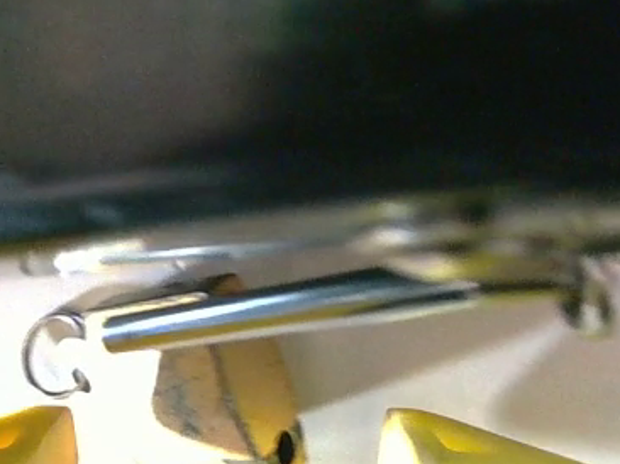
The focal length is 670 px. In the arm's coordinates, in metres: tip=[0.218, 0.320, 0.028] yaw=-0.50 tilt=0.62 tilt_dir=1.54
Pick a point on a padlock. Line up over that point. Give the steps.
Padlock: pixel (226, 410)
Spot straight below the gripper: (248, 425)
Offset right in the image ≈ -0.003 m
Offset up in the image ≈ 0.002 m
Image right, in the arm's axes = (cos(yaw), sin(yaw)) = (cos(-0.50), sin(-0.50)) = (0.878, -0.479)
Image up, in the arm's axes = (-sin(yaw), cos(yaw)) = (0.479, 0.878)
Move = offset right × image right + offset up × image up = -0.003 × (0.878, -0.479) + 0.002 × (0.479, 0.878) = (-0.002, 0.003) m
New position = tip + move = (0.218, 0.320) + (-0.002, 0.003) = (0.216, 0.323) m
Length of the move = √((-0.002)² + 0.003²) = 0.004 m
Lined up to begin with (within 0.02 m)? 0.004 < 0.02, so yes
